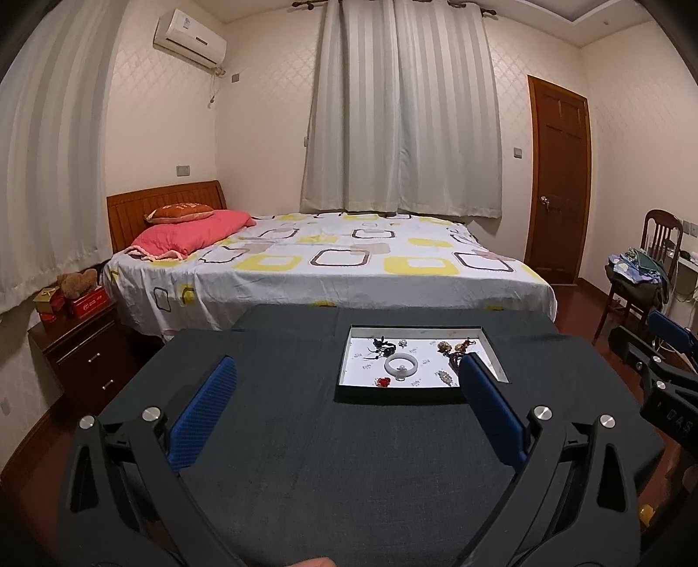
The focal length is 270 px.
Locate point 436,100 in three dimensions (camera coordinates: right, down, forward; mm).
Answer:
(706, -1445, 1705)

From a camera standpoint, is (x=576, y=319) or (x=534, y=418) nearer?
(x=534, y=418)

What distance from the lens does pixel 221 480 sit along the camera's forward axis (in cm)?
27.7

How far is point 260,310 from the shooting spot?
2.698 feet

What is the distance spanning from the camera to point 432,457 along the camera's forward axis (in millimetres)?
324

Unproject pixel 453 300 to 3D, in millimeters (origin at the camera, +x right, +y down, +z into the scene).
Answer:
(336, 60, 816)

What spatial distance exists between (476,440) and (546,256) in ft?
8.254

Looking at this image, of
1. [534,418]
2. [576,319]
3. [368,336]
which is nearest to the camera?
[534,418]

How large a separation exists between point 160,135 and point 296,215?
51.95 inches

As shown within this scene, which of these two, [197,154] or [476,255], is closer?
[476,255]

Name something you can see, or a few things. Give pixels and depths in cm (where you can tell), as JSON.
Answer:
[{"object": "shallow black tray", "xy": [349, 356]}, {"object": "dark cloth table", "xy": [349, 458], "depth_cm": 33.4}, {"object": "nightstand", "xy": [79, 349]}]

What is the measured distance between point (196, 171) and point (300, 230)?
1244mm

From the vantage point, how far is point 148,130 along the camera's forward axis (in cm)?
123.9

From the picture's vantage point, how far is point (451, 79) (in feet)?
5.274

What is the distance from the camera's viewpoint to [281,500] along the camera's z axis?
261 mm

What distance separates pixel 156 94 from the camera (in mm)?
1184

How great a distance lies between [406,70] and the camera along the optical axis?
5.319 feet

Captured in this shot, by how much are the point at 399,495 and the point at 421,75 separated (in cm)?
244.0
